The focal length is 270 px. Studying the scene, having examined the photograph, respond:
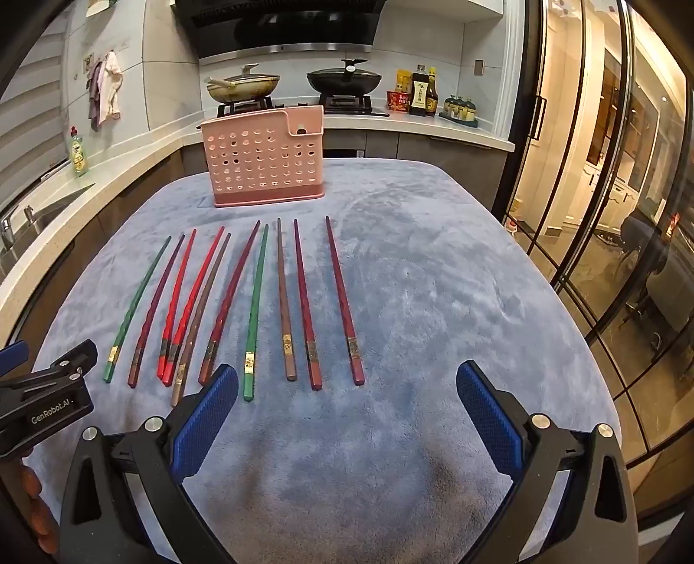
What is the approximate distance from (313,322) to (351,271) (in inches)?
2.96

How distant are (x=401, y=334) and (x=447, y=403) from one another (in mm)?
71

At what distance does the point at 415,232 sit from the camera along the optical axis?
1.106ft

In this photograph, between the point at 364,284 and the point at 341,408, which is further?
the point at 364,284

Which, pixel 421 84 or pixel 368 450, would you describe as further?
pixel 421 84

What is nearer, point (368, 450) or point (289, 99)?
point (368, 450)

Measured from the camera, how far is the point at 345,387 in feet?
0.612

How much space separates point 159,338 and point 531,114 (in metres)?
1.399

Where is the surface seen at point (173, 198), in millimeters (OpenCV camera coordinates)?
(-361, -191, 444)

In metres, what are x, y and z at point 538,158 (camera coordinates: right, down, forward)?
(1.618, -1.138, 1.664)

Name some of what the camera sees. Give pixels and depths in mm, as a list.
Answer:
- pink holder [265,161]: 351 mm
- chopsticks [256,304]: 240 mm

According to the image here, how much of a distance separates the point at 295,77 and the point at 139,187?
3.375ft

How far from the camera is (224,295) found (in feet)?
0.825

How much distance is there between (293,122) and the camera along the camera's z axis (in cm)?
36.5

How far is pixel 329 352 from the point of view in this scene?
8.19 inches

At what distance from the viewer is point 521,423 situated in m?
0.065

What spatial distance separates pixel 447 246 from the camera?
31.9cm

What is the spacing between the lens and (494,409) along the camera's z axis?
7.6 centimetres
